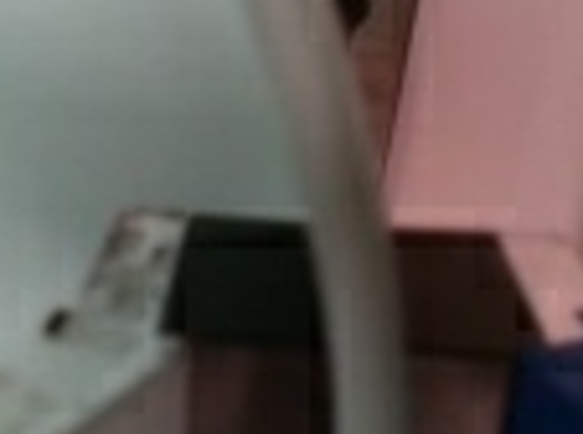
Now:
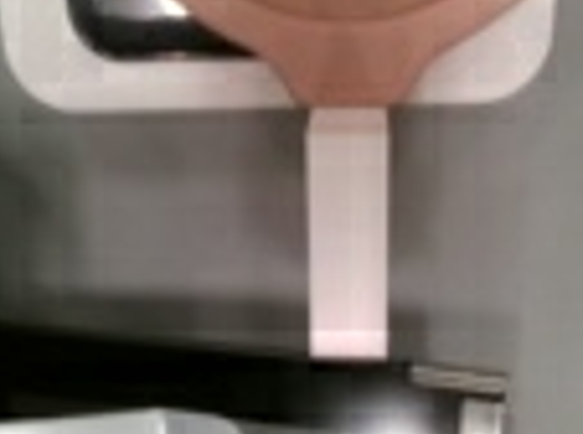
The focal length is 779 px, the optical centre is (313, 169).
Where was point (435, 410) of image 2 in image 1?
out of view
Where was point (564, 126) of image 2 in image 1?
out of view
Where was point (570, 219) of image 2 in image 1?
out of view
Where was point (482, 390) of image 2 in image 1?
out of view
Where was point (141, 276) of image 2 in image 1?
out of view
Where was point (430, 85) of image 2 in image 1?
out of view
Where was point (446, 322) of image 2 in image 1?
out of view
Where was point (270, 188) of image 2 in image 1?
out of view
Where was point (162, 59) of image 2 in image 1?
out of view
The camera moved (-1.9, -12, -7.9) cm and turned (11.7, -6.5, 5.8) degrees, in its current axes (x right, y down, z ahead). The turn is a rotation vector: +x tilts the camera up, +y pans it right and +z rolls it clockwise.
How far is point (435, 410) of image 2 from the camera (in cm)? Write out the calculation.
In image 1: out of view, so can't triangulate
Depth by eye: about 23.0 cm
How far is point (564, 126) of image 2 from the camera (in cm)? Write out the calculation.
In image 1: out of view, so can't triangulate
Depth by eye: about 25.2 cm
